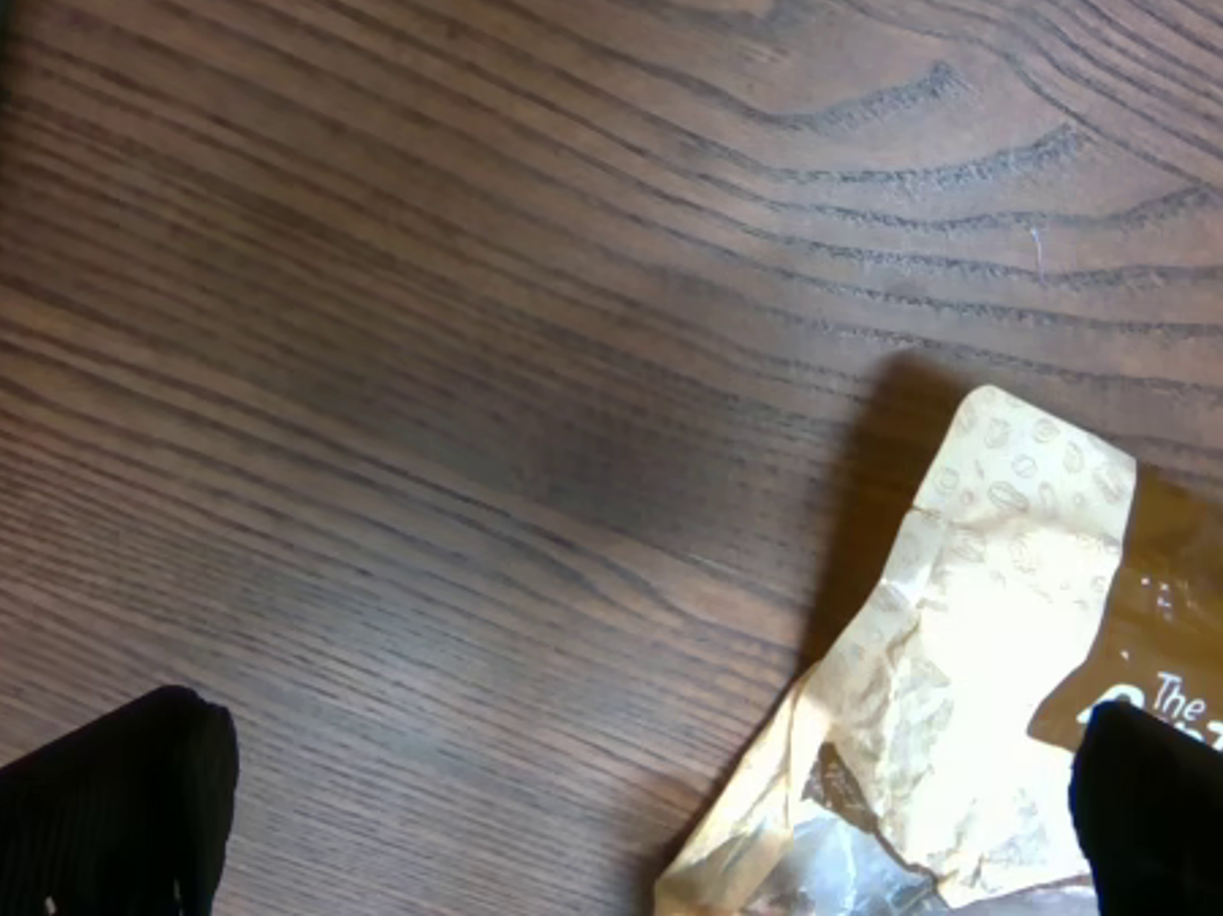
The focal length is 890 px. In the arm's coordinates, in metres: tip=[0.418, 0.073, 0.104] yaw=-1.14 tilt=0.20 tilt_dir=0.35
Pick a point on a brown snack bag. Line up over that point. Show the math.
Brown snack bag: pixel (1080, 591)
Spot straight below the gripper: (632, 453)
Gap right in the image ~ 0.087 m
Gap up in the image ~ -0.016 m
Image right, in the arm's axes = (cos(yaw), sin(yaw)) = (cos(-1.14), sin(-1.14)) = (0.418, -0.909)
Image up, in the arm's axes = (-sin(yaw), cos(yaw)) = (0.909, 0.418)
Move = gap right * image right + gap up * image up = 0.087 * (0.418, -0.909) + (-0.016) * (0.909, 0.418) = (0.022, -0.086) m
Goal = tip + move = (0.418, 0.073) + (0.022, -0.086) = (0.440, -0.013) m
Distance to move = sqrt(0.022**2 + (-0.086)**2) = 0.089 m
Lined up already (within 0.02 m)? 0.089 >= 0.02, so no
